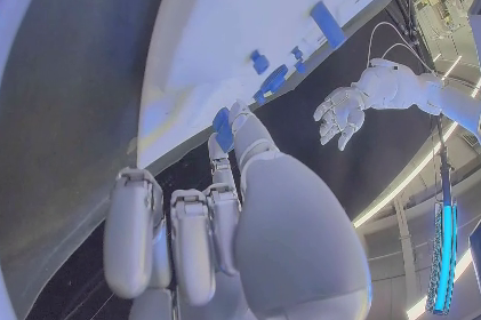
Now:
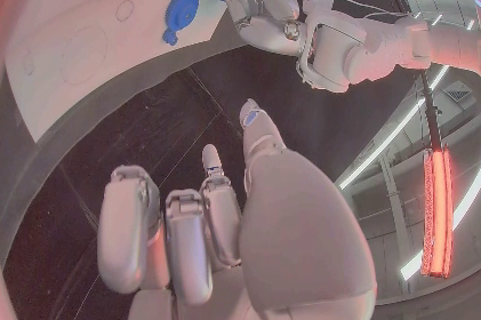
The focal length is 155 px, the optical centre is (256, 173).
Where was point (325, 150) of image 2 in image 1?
[345, 190]
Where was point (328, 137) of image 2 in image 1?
[350, 179]
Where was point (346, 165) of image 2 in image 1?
[364, 206]
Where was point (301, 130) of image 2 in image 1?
[325, 170]
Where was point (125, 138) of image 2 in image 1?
hidden
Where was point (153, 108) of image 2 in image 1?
hidden
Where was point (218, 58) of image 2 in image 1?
hidden
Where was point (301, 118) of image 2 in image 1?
[327, 159]
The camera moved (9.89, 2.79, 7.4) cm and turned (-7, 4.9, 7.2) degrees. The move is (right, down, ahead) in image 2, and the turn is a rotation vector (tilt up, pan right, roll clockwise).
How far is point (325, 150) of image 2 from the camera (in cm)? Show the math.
In image 1: (345, 190)
Lens distortion: too large to triangulate
Depth ≈ 110.8 cm
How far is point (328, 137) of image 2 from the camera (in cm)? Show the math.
In image 1: (350, 179)
Lens distortion: too large to triangulate
Depth ≈ 106.0 cm
